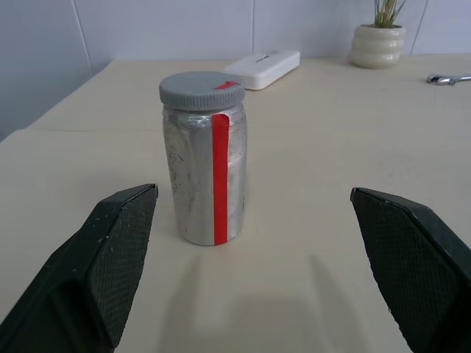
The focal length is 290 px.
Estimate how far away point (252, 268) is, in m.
0.18
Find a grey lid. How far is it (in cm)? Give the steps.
Pixel: (199, 91)
Endpoints: (160, 91), (244, 91)
Size in the image = 244 - 160 = 84 px
Real size: about 4.4 cm
Depth = focal length * real size / size in the image = 290 * 4.4 / 84 = 15.2 cm
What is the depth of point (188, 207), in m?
0.18
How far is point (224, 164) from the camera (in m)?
0.16
